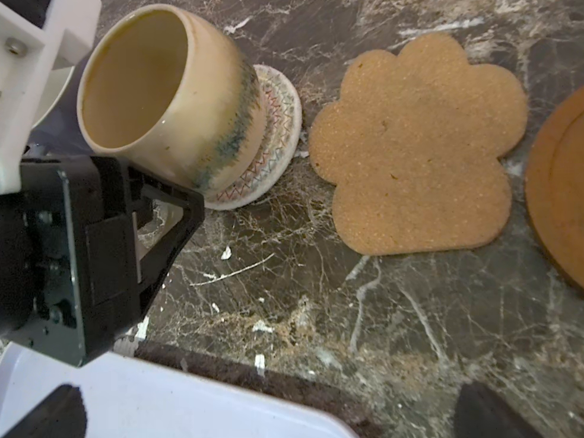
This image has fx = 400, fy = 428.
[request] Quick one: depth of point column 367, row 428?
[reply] I'd estimate 21.1 cm.
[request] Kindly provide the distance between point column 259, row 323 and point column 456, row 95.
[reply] Close to 16.7 cm.
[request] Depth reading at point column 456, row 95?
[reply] Estimated at 22.0 cm.
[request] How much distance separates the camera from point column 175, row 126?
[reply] Roughly 19.1 cm.
